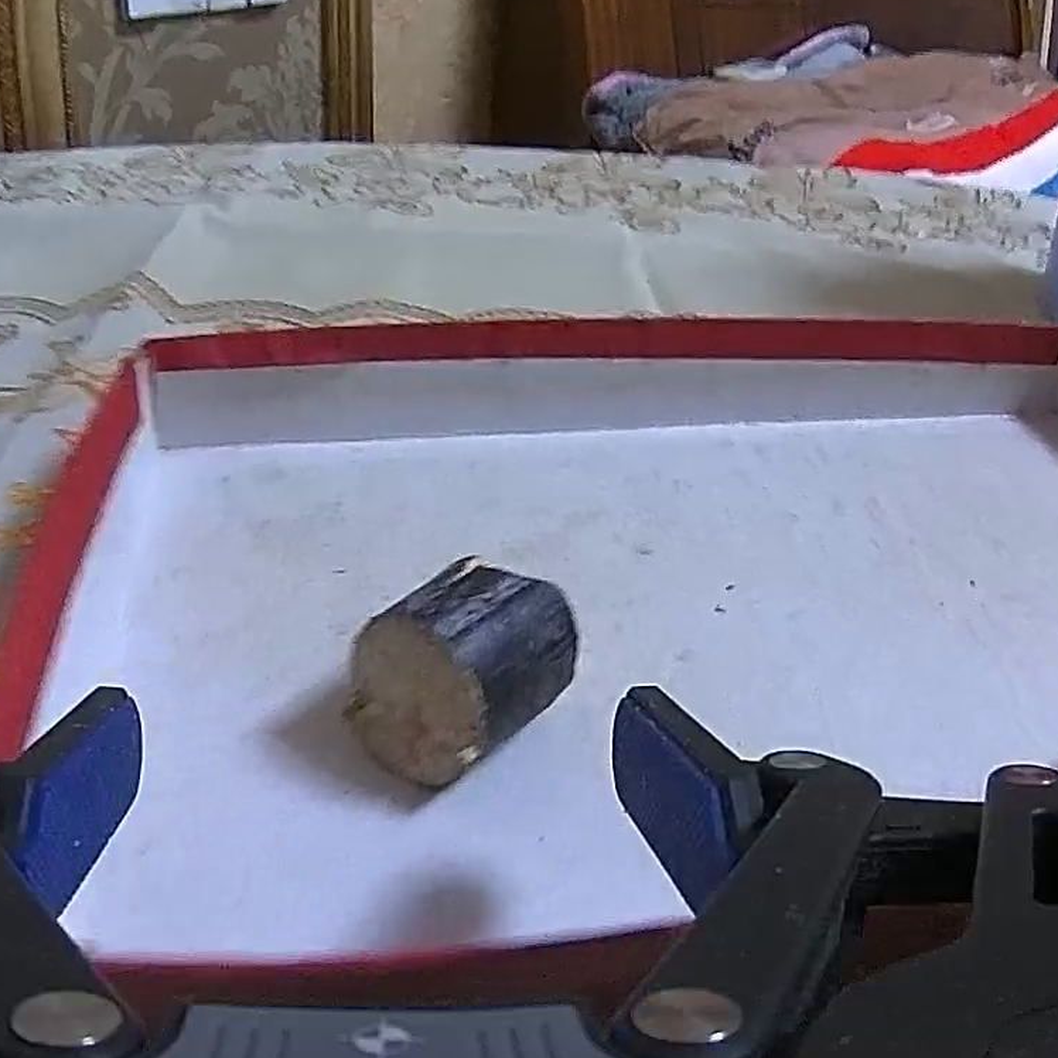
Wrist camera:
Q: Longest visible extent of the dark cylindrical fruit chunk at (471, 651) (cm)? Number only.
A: 4.9
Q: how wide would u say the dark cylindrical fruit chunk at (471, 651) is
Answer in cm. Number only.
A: 3.3
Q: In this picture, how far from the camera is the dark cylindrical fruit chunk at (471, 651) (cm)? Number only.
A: 18.7
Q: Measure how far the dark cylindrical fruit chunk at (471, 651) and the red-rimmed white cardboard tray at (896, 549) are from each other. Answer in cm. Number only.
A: 14.5
